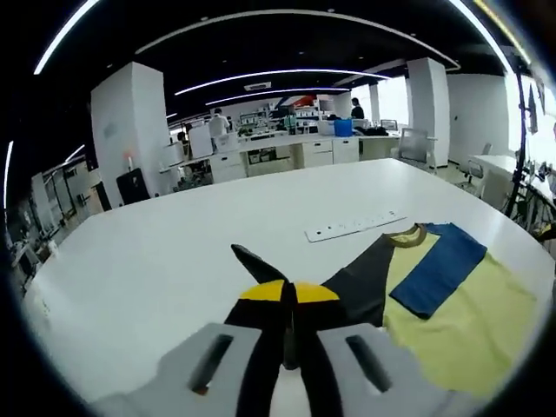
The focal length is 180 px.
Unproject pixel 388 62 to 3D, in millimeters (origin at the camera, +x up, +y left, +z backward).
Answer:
(4051, -2945, -3473)

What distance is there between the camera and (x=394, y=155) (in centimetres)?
243.6

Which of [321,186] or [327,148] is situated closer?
[321,186]

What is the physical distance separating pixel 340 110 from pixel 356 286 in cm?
683.9

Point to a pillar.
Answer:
[130, 130]

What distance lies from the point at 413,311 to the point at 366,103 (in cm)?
696.4

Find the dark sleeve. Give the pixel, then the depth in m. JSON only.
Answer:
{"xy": [356, 278], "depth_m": 0.288}

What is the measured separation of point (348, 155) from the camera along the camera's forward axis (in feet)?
7.707

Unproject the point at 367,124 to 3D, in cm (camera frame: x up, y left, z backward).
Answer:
(162.1, -165.1, -325.6)

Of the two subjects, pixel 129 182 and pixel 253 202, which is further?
pixel 129 182

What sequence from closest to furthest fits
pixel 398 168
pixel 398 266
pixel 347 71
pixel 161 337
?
1. pixel 161 337
2. pixel 398 266
3. pixel 398 168
4. pixel 347 71

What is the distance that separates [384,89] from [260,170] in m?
4.932

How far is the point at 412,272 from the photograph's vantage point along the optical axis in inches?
10.42

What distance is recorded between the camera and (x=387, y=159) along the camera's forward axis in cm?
102.7

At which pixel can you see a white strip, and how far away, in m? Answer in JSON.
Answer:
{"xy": [354, 226], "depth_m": 0.439}

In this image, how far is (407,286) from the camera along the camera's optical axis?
24.0cm

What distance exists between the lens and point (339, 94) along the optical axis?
5.801m

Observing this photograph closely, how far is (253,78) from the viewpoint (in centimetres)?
482.8

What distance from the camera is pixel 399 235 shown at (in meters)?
0.365

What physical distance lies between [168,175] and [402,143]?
3.543m
